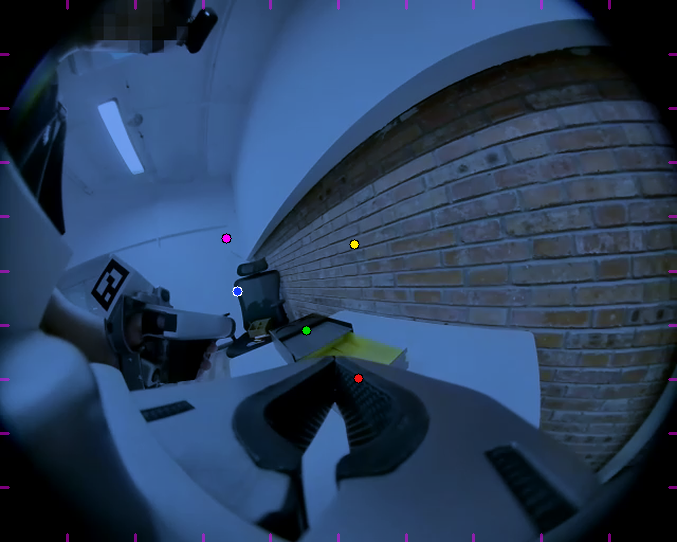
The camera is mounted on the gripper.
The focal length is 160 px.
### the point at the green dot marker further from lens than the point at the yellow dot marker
no

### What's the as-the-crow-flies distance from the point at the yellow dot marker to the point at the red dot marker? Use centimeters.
65.2

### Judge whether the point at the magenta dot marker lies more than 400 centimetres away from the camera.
no

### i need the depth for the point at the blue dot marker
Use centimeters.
147.7

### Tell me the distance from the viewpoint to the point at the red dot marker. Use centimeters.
8.5

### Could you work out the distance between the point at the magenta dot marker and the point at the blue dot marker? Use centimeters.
146.5

